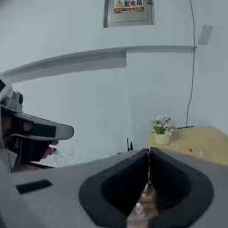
| camera depth of the spot at pixel (129, 107) (centimetres) | 102 |
| the table at (224, 151) camera depth (centimetres) | 46 |
| Distance (the spot at pixel (174, 93), the table at (224, 151)) (centimetres) | 63 |
| the spot at pixel (174, 93) vs the spot at pixel (191, 144) nearer camera | spot at pixel (191, 144) |
